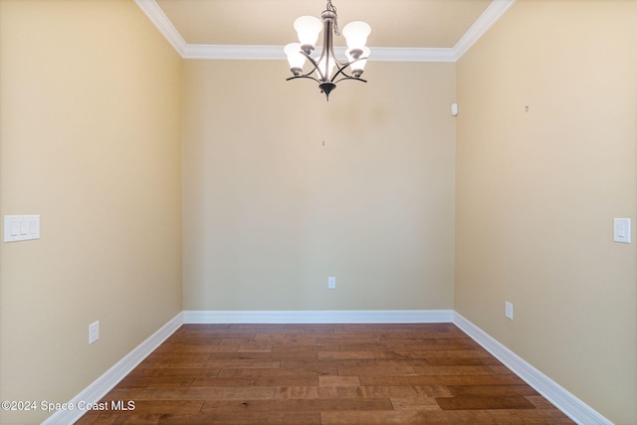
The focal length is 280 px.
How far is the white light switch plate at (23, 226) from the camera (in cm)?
133.5
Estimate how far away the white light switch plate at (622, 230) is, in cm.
142.2
